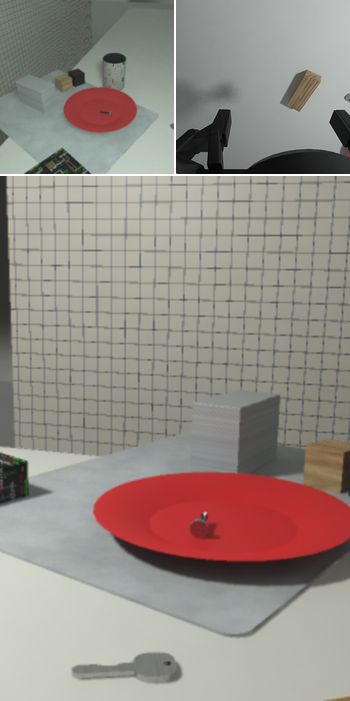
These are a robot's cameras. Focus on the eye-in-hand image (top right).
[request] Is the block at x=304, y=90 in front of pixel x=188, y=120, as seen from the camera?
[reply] yes
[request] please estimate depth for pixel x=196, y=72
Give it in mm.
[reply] around 503 mm
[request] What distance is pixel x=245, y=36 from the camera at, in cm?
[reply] around 37 cm
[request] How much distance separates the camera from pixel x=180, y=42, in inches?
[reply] around 18 in
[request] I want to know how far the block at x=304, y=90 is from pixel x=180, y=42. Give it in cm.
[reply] around 41 cm
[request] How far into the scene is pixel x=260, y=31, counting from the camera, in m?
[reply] around 0.35 m
